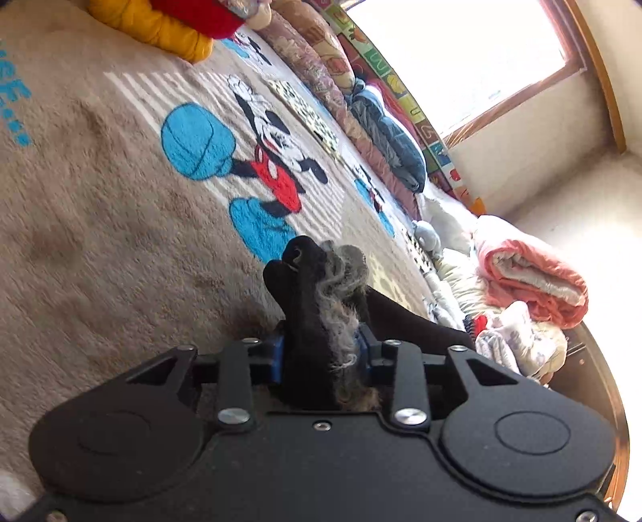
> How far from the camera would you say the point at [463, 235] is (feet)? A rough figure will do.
4 feet.
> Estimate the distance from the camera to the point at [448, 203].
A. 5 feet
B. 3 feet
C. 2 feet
A.
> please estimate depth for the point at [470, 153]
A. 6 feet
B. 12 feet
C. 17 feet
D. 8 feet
A.
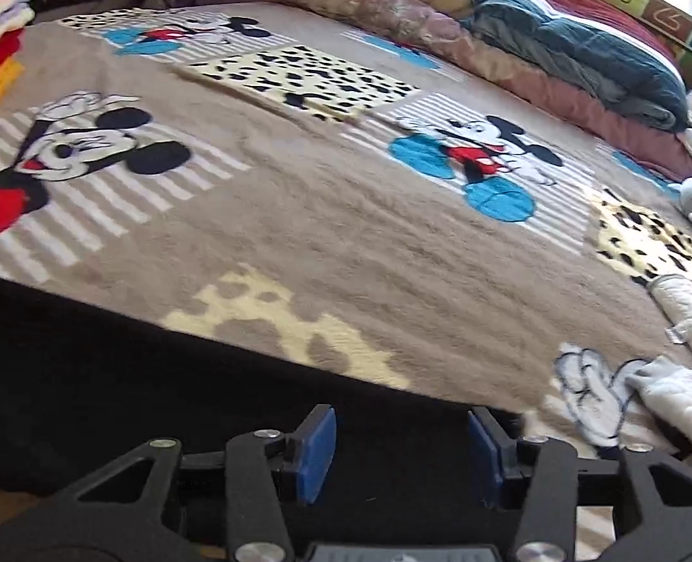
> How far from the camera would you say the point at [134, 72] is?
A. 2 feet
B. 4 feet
A.
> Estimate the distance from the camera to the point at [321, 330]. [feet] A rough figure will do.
1 foot.
